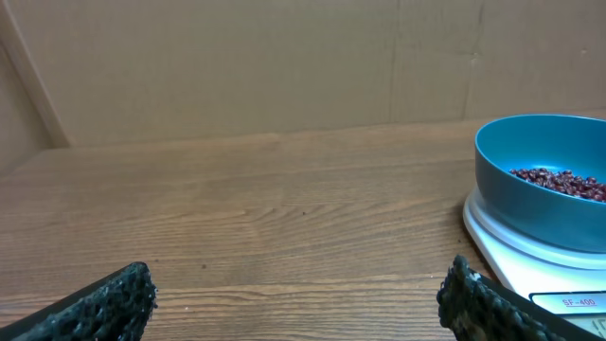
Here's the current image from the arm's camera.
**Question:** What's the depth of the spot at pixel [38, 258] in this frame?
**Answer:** Roughly 35.8 cm

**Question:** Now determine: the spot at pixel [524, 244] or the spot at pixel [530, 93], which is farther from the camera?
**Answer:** The spot at pixel [530, 93]

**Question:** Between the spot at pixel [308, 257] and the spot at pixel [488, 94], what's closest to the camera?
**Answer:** The spot at pixel [308, 257]

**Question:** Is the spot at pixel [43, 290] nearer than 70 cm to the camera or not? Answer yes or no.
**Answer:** Yes

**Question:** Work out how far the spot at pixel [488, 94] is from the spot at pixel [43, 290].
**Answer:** Roughly 73.8 cm

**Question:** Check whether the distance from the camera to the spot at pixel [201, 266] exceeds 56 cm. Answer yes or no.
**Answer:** No

